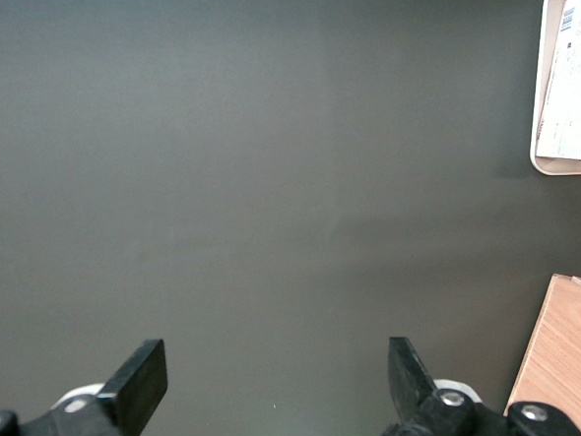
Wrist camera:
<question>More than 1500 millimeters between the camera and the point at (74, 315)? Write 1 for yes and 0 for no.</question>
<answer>0</answer>
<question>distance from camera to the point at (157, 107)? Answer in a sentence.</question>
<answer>That's 536 millimeters.</answer>
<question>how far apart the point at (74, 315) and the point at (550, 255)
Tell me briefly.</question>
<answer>About 739 millimeters, straight-line.</answer>
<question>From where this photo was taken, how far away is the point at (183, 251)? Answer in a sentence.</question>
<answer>It's about 581 millimeters away.</answer>
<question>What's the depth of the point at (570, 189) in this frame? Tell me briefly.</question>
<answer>Roughly 536 millimeters from the viewpoint.</answer>
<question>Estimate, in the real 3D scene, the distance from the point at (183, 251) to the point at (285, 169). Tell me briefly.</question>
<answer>About 197 millimeters, straight-line.</answer>
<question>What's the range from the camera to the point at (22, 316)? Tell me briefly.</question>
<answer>610 millimeters or so.</answer>
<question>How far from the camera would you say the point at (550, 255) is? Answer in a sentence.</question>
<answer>It's about 558 millimeters away.</answer>
